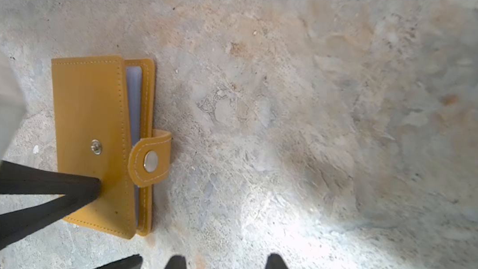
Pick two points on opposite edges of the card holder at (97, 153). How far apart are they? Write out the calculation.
Actual size ≈ 10.4 cm
Edge pixels: (108, 55), (118, 236)
Apparent size = √((118 - 108)² + (236 - 55)²) = 181 px
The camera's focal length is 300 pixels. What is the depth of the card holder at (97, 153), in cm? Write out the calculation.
Depth = focal length · actual size / apparent size = 300 · 10.4 / 181 = 17.2 cm
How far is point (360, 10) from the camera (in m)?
0.130
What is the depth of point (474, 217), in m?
0.111
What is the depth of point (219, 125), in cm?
16.6
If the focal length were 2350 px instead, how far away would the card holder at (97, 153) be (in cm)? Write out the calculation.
Depth = focal length · actual size / apparent size = 2350 · 10.4 / 181 = 135.0 cm
